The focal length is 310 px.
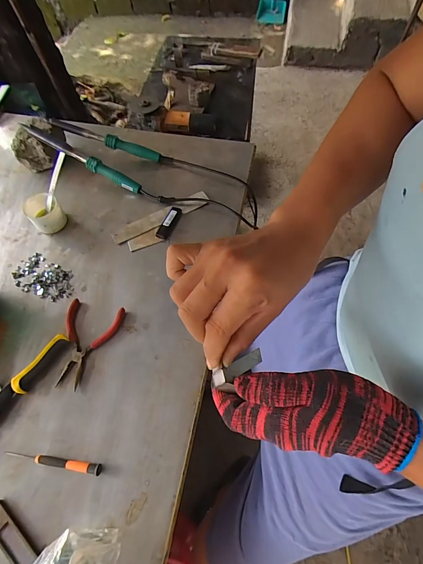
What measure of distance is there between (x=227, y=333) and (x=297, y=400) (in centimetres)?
7.4

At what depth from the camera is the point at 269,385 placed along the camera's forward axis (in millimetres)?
244

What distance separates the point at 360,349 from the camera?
33.8cm

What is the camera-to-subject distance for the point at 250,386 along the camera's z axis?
0.824 ft

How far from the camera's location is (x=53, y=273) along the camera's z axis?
600 mm

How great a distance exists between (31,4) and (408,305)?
184.2 cm

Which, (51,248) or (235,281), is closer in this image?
(235,281)

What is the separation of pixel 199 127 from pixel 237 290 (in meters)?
0.930

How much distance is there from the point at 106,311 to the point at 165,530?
34.0cm

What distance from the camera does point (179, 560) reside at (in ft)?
2.106

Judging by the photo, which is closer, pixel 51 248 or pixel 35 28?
pixel 51 248

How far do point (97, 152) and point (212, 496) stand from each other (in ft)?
3.448

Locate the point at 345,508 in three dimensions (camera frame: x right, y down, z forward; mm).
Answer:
(171, 290, 398)

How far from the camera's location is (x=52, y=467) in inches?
17.55

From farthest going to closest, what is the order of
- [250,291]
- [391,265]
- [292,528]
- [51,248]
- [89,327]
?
[51,248]
[89,327]
[292,528]
[391,265]
[250,291]

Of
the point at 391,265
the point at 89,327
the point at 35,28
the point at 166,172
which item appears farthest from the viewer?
the point at 35,28

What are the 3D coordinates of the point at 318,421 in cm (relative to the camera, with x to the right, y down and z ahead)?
(7.9, 10.2, 22.8)

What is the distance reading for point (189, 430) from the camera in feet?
1.536

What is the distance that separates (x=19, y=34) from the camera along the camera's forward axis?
51.64 inches

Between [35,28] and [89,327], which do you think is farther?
[35,28]

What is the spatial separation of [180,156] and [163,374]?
1.669 ft

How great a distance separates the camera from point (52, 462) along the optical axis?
17.63 inches

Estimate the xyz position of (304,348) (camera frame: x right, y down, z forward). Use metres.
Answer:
(0.134, 0.097, 0.453)
